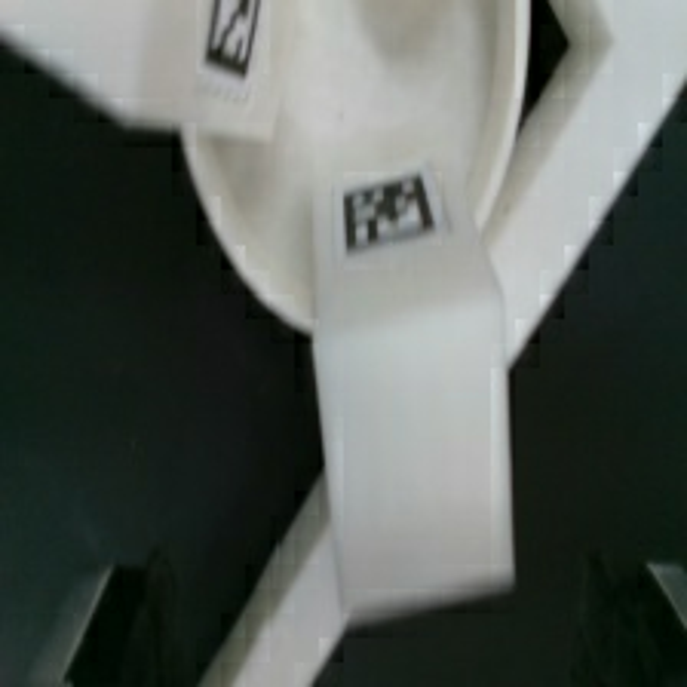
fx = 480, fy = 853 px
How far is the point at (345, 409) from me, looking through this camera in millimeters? The distance between the lens and the point at (345, 409) is 92 millimeters.
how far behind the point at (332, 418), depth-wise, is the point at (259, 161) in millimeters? The distance from the camera to the point at (259, 161) exceeds that to the point at (332, 418) by 70 millimeters.
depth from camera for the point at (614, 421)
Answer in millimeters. The point at (614, 421) sits 191 millimeters from the camera.
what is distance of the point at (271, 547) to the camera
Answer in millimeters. In camera coordinates, the point at (271, 547) has a depth of 199 millimeters.
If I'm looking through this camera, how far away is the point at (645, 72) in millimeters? Seen from the camera, the point at (645, 72) lies at a depth of 140 millimeters.
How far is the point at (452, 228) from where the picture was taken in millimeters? From the viewpoint of this photo, the point at (452, 228) is 105 millimeters away.
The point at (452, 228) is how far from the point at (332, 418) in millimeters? The estimated distance from the point at (452, 228) to the point at (332, 418) is 36 millimeters.
